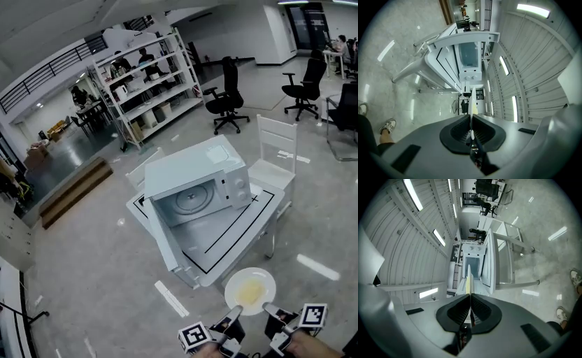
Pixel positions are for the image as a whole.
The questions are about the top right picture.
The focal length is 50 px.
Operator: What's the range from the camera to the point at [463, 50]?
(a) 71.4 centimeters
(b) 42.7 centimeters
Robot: b
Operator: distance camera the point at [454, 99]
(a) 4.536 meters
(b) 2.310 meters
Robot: b
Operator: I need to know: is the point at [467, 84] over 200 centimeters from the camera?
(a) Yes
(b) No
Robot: b
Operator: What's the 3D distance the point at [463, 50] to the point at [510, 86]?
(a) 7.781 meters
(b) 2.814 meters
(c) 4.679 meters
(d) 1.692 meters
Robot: b
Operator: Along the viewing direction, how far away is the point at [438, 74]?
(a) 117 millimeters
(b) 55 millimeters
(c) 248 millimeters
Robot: c
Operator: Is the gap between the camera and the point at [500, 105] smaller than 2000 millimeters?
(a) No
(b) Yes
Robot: a
